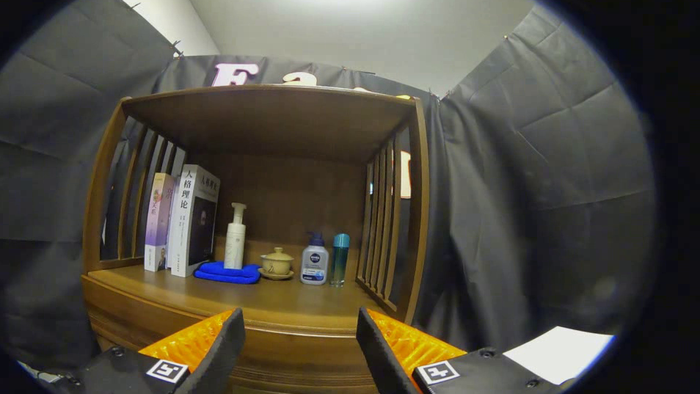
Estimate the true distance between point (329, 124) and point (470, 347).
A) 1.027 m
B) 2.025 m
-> A
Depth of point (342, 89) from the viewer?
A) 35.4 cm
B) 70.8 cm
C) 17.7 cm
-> A
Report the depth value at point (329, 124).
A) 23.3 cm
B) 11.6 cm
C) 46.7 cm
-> C
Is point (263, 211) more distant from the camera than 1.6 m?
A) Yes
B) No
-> B
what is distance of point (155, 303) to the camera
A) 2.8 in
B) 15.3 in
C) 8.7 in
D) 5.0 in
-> C
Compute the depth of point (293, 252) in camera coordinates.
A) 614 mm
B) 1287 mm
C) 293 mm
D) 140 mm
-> A
